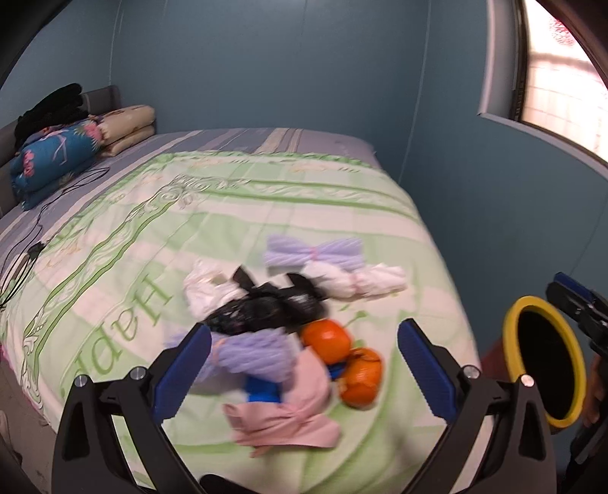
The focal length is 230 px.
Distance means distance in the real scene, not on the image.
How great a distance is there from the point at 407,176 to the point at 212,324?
1.662 meters

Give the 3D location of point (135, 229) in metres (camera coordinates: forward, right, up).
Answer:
(0.401, -0.360, 0.062)

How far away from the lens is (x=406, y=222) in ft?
1.487

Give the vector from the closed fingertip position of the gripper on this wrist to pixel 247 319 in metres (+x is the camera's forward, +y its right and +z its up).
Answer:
(0.081, -0.053, -0.022)

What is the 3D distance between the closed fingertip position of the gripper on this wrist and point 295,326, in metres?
0.113

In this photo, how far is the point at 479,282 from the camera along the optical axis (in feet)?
2.181

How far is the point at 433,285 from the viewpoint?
12.59 inches

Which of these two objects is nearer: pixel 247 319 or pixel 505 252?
pixel 247 319

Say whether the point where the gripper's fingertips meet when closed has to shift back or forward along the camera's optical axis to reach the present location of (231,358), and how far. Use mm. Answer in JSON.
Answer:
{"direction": "forward", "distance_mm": 34}

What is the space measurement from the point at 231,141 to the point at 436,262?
1.177m

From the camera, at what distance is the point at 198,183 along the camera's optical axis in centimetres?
57.2

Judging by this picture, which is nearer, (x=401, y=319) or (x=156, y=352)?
(x=156, y=352)

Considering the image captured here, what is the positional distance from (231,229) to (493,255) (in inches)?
31.49

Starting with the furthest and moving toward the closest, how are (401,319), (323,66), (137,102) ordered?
(137,102) > (323,66) > (401,319)

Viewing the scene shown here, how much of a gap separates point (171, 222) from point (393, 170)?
5.350 ft

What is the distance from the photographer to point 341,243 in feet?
1.128

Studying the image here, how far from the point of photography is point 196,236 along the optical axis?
15.67 inches

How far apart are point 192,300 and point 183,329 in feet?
0.139

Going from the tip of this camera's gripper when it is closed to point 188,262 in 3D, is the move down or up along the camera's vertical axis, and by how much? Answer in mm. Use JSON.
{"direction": "up", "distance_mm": 28}

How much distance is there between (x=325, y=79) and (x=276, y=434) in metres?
1.754

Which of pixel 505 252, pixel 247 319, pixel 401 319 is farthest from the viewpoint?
pixel 505 252

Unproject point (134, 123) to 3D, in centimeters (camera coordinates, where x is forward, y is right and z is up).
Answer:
(116.0, -125.4, 99.8)

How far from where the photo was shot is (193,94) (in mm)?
1334

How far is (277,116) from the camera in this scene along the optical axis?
4.774ft

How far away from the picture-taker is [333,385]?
0.212 m

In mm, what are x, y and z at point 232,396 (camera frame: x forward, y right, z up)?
(192, -70, -134)

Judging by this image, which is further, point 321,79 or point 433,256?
point 321,79
